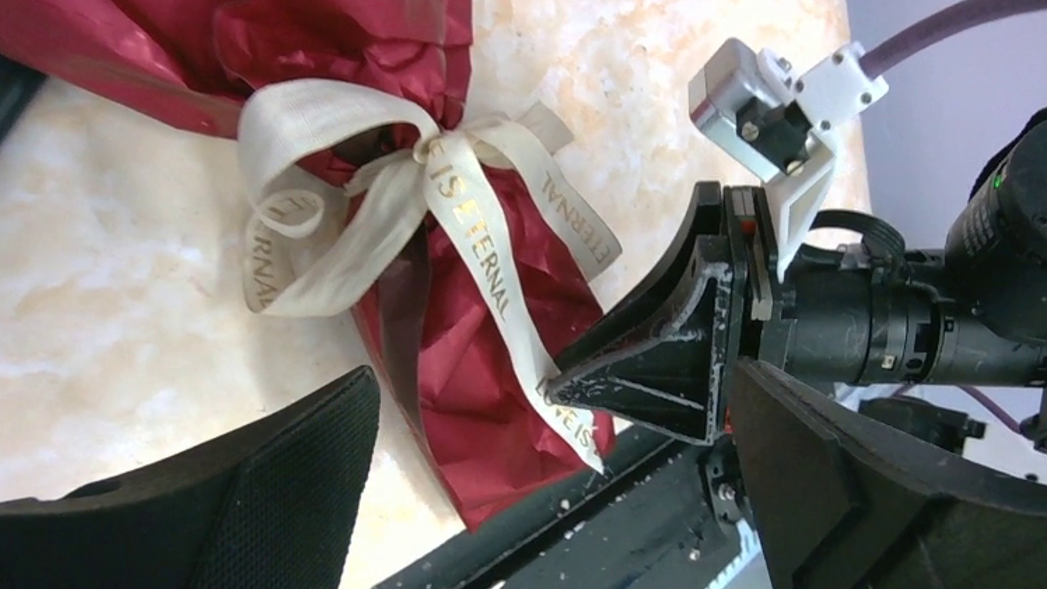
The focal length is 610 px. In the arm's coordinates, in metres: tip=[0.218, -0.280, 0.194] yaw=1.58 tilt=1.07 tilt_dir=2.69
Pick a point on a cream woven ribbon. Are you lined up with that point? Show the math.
Cream woven ribbon: at (310, 112)
Going straight down, the gripper lands at: (394, 356)
Offset right in the picture: about -0.039 m
Offset up in the picture: about 0.076 m
Picture right, in the arm's axes = (cos(yaw), sin(yaw)) = (cos(1.58), sin(1.58)) = (-0.009, 1.000)
Picture up, in the arm's axes = (-sin(yaw), cos(yaw)) = (-1.000, -0.009)
Move = offset right * picture right + offset up * picture up = -0.039 * (-0.009, 1.000) + 0.076 * (-1.000, -0.009) = (-0.076, -0.040) m
Goal = tip + move = (0.218, -0.280) + (-0.076, -0.040) = (0.142, -0.320) m
Length of the move = sqrt((-0.076)^2 + (-0.040)^2) = 0.086 m
Lined up (within 0.02 m)? 0.086 >= 0.02, so no
